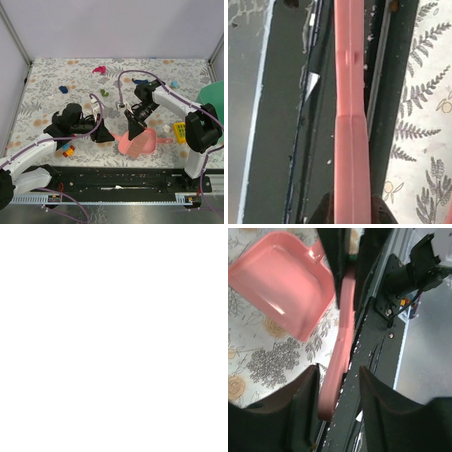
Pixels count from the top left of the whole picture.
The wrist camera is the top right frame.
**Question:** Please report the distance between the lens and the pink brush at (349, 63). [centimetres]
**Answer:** 12.1 cm.

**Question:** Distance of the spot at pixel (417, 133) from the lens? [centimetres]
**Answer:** 29.3 cm.

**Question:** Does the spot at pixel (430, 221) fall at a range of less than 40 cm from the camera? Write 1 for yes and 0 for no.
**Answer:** 1

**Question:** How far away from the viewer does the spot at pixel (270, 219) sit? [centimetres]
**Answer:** 37.9 cm.

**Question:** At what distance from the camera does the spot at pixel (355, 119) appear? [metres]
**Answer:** 0.123 m.

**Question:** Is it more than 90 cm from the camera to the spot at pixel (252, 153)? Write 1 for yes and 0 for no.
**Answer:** 0

